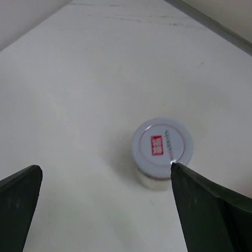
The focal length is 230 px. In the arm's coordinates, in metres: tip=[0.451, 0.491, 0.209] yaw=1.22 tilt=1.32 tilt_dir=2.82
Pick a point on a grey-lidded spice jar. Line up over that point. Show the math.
Grey-lidded spice jar: at (162, 146)
Spot straight below the gripper: (125, 208)
Gap right in the picture ~ 0.046 m
Gap up in the picture ~ 0.041 m
Picture right, in the arm's axes = (cos(yaw), sin(yaw)) = (cos(1.22), sin(1.22)) = (0.344, 0.939)
Picture up, in the arm's axes = (-sin(yaw), cos(yaw)) = (-0.939, 0.344)
Move = gap right * picture right + gap up * picture up = 0.046 * (0.344, 0.939) + 0.041 * (-0.939, 0.344) = (-0.023, 0.057) m
Goal = tip + move = (0.451, 0.491) + (-0.023, 0.057) = (0.428, 0.548) m
Length of the move = sqrt((-0.023)**2 + 0.057**2) = 0.061 m
Lined up to begin with (within 0.02 m)? 0.061 >= 0.02, so no
